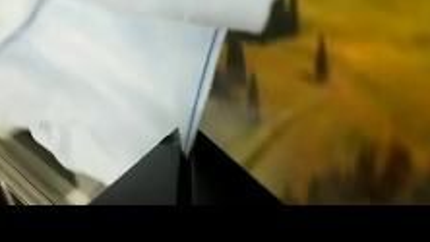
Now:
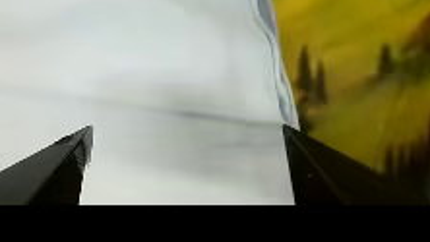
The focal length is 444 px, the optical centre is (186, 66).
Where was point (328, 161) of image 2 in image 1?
on the gripper
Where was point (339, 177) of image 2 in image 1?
on the gripper
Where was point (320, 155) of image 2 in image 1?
on the gripper
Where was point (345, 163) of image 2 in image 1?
on the gripper
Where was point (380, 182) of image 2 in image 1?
on the gripper
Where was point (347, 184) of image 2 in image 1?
on the gripper
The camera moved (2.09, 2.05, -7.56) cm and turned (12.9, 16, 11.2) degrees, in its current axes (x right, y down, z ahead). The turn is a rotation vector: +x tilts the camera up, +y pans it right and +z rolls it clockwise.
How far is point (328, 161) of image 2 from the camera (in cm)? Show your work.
In image 1: it moves with the camera, so can't triangulate
Depth ≈ 15.0 cm
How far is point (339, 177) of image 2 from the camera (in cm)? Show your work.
In image 1: it moves with the camera, so can't triangulate
Depth ≈ 13.8 cm
